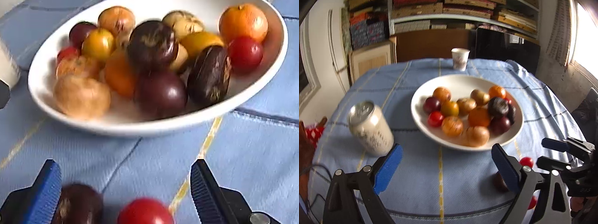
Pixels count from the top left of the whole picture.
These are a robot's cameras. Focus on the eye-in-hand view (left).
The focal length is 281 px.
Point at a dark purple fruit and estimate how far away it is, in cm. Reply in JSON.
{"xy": [153, 45], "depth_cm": 19.3}
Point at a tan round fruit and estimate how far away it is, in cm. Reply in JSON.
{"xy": [82, 95], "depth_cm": 20.6}
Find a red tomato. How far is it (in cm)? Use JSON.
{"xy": [146, 221], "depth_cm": 14.1}
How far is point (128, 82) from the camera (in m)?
0.224
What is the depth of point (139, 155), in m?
0.204
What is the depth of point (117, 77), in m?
0.227
